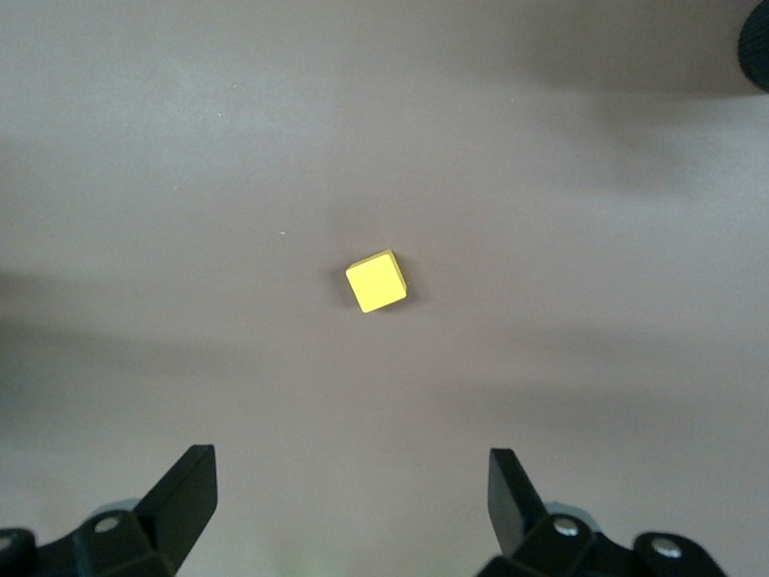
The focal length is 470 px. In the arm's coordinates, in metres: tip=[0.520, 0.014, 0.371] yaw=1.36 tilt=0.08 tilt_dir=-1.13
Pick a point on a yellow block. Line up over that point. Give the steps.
Yellow block: at (377, 283)
Spot straight below the gripper: (392, 296)
Error right in the picture: about -0.015 m
Error up in the picture: about 0.014 m
Picture right, in the arm's axes = (cos(yaw), sin(yaw)) = (cos(1.36), sin(1.36)) = (0.209, 0.978)
Picture up, in the arm's axes = (-sin(yaw), cos(yaw)) = (-0.978, 0.209)
Move = error right * picture right + error up * picture up = -0.015 * (0.209, 0.978) + 0.014 * (-0.978, 0.209) = (-0.017, -0.012) m
Goal = tip + move = (0.520, 0.014) + (-0.017, -0.012) = (0.503, 0.002) m
Distance to move = sqrt((-0.017)^2 + (-0.012)^2) = 0.021 m
Lined up before moving (within 0.02 m)? 0.021 >= 0.02, so no
